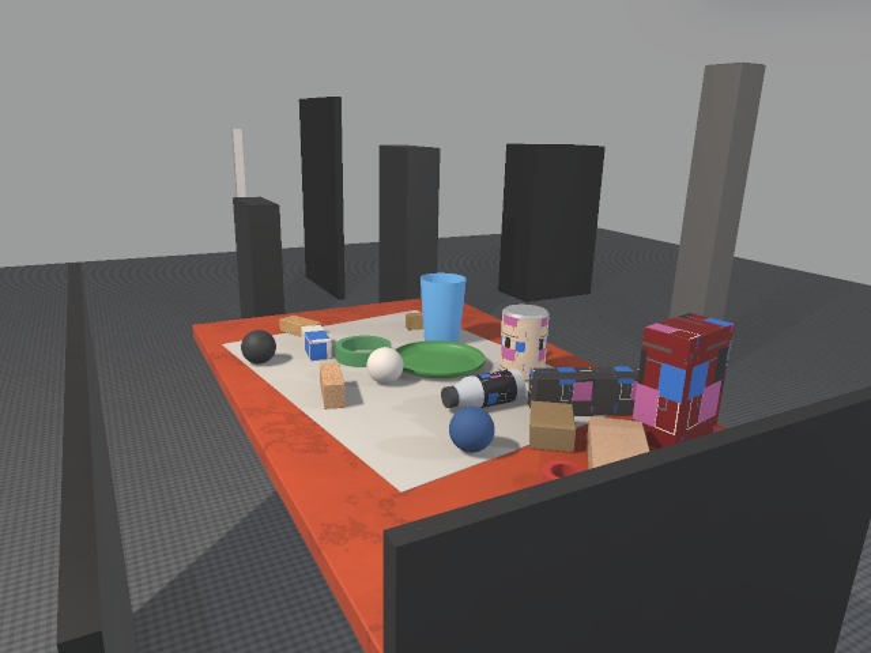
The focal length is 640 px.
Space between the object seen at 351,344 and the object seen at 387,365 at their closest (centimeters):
4.2
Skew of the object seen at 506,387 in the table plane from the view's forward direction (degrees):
62
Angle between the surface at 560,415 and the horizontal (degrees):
0
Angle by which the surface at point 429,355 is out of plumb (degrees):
88
